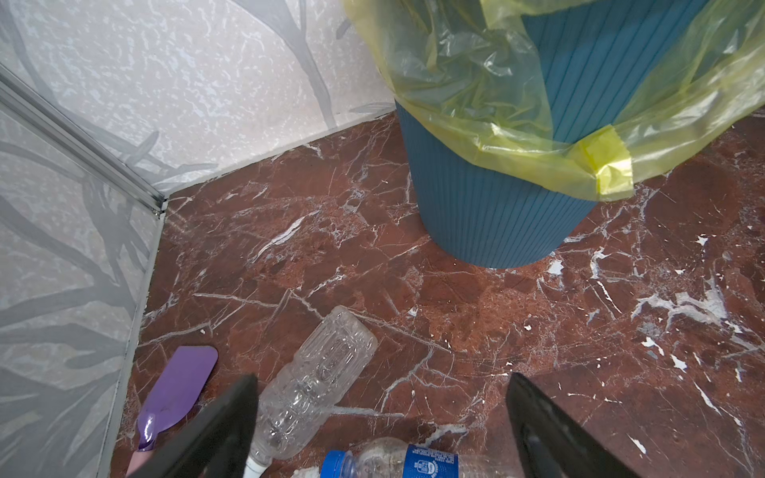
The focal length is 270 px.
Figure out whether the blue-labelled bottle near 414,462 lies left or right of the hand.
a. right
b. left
a
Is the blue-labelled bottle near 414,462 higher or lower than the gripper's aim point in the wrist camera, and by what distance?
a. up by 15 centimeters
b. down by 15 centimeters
b
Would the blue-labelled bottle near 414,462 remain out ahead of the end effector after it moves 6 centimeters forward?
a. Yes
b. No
b
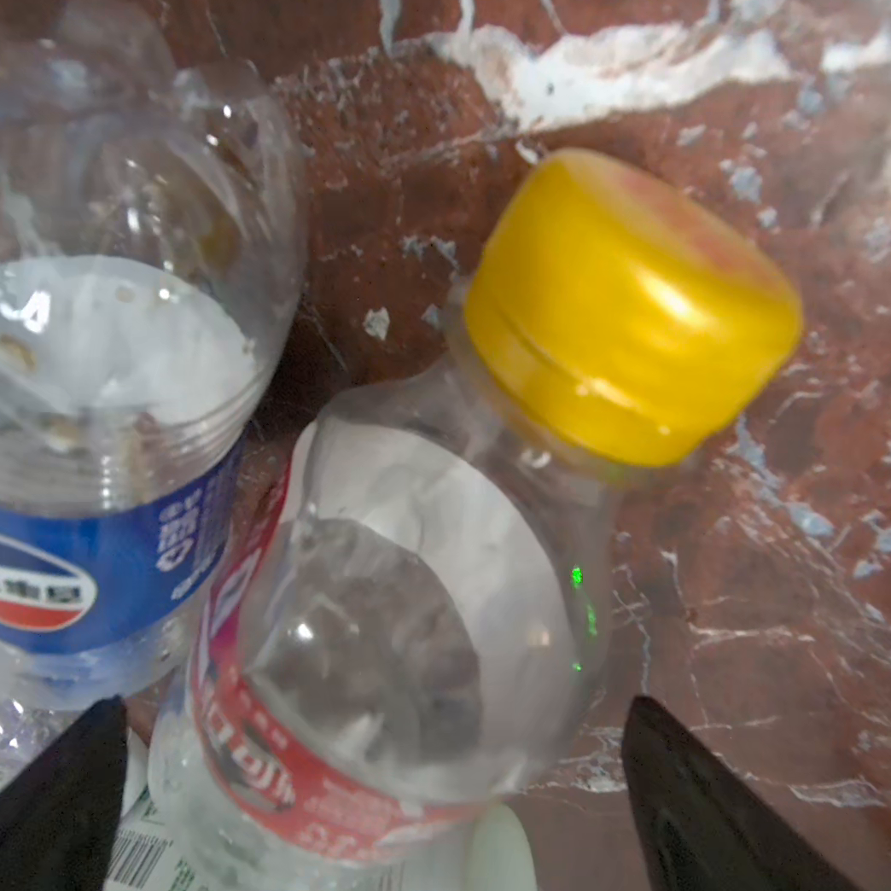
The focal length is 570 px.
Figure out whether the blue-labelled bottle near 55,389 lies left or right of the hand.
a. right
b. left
b
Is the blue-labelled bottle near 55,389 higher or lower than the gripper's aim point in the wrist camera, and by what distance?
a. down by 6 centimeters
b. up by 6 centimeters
b
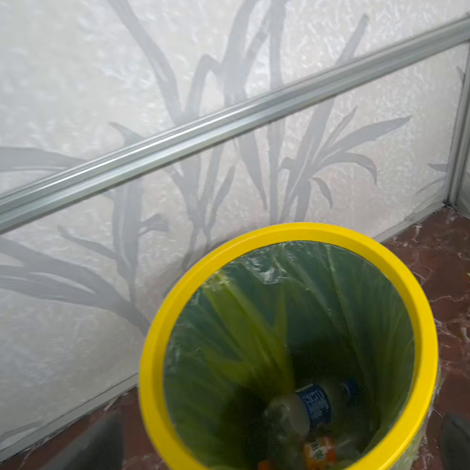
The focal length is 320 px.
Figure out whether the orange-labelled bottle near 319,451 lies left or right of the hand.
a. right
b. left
a
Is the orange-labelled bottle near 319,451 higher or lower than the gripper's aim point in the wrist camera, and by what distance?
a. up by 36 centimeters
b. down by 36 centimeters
b
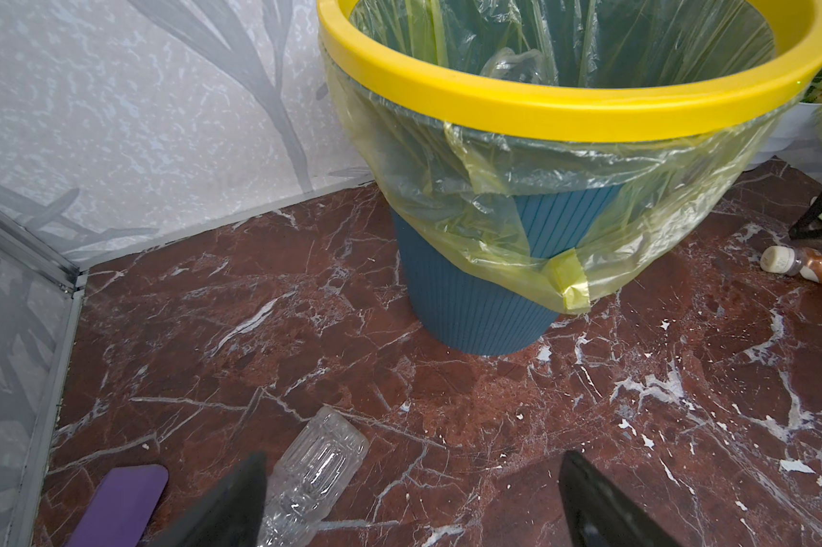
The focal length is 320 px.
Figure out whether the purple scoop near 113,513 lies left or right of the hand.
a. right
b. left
b
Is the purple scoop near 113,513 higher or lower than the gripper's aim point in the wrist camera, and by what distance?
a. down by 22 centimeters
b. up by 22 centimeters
a
